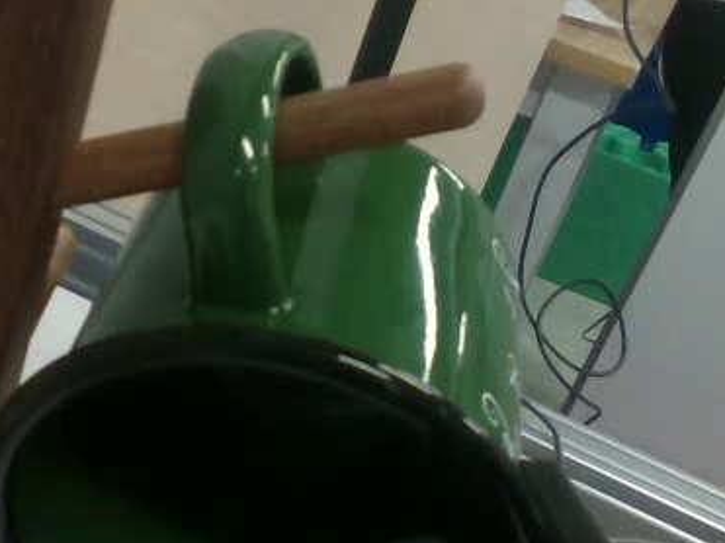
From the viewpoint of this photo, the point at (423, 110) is 0.139 m away.
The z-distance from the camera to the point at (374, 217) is 0.170 m.
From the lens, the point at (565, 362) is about 1.084 m away.
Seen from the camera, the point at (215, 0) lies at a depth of 0.954 m.
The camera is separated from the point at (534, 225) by 1.030 m.
